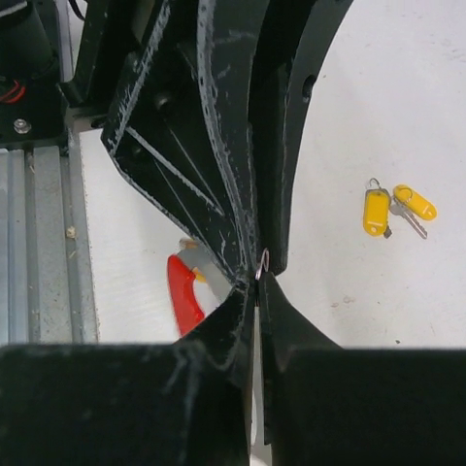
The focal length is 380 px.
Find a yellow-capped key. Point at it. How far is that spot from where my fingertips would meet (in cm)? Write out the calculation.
Where the fingertips would meet: at (257, 280), depth ≈ 14.9 cm
Yellow-capped key: at (406, 194), depth ≈ 37.9 cm
Forward = object depth - fingertip depth = 37.9 - 14.9 = 23.0 cm
Right of the fingertips ≈ 14.7 cm
Down from the fingertips ≈ -5.9 cm
Straight-line distance = sqrt(forward^2 + right^2 + down^2) = sqrt(23.0^2 + 14.7^2 + (-5.9)^2) = 27.9 cm
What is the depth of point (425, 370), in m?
0.033
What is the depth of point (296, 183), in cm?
36.9
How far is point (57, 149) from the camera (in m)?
0.348
